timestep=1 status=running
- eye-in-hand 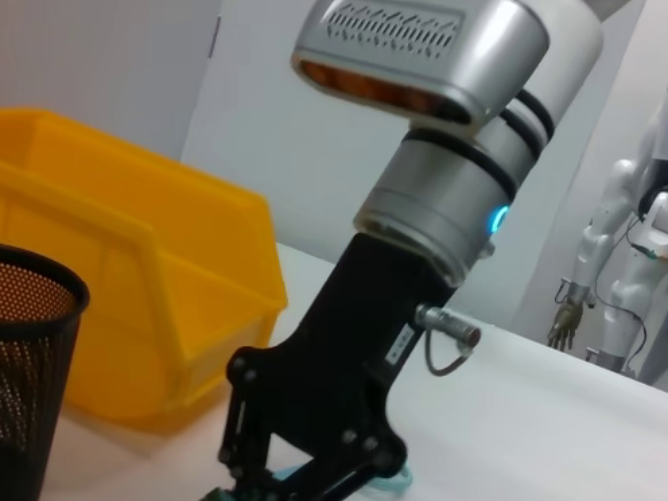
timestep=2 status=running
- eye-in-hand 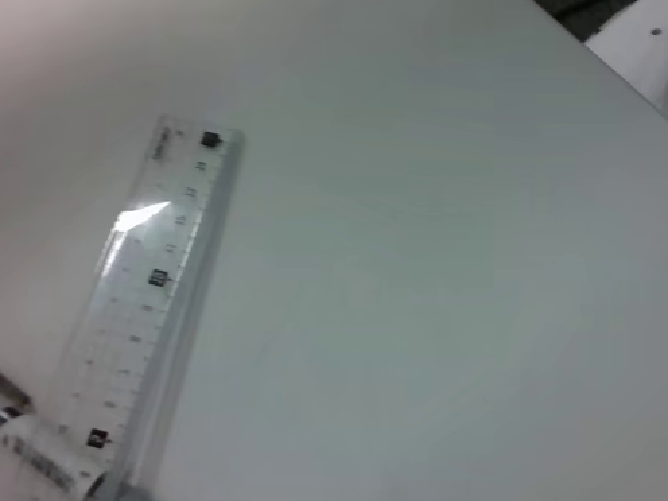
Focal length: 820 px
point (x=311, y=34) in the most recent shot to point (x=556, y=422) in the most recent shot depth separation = 4.4 centimeters.
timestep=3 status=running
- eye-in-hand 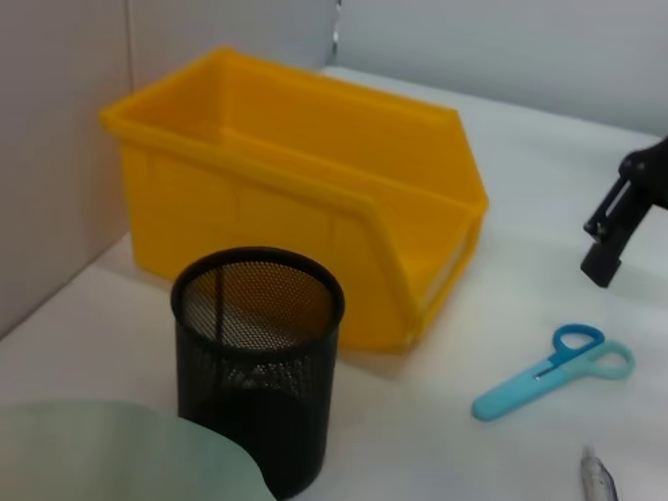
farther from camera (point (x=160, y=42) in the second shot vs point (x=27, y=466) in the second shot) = Point (x=160, y=42) in the second shot.
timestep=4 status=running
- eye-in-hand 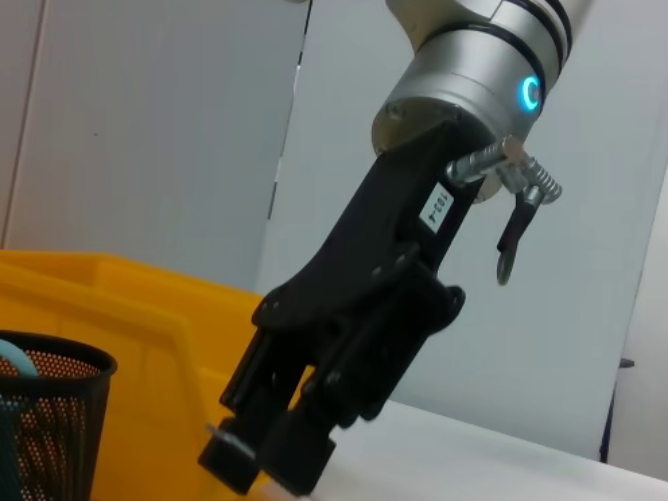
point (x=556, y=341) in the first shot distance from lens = 239.1 centimeters.
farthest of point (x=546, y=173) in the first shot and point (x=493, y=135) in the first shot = Point (x=546, y=173) in the first shot.
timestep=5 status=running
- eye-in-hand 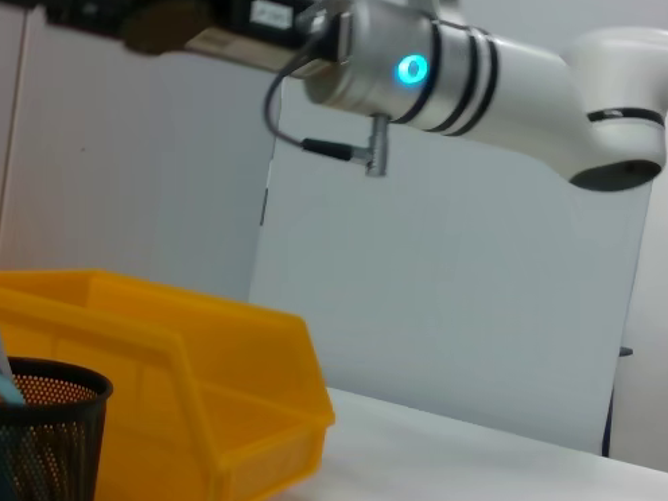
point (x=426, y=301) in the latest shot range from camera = 86.9 centimeters.
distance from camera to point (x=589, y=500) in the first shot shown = 54.4 centimeters.
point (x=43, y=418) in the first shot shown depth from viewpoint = 33.7 centimeters.
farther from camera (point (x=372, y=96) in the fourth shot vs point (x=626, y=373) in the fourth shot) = Point (x=626, y=373) in the fourth shot.
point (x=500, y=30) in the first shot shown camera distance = 28.5 centimeters.
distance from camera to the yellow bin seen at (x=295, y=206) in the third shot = 47.0 centimeters.
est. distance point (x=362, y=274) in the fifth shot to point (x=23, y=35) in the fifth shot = 44.7 centimeters.
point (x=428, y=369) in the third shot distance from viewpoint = 51.4 centimeters.
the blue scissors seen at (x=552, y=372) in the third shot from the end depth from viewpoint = 50.9 centimeters.
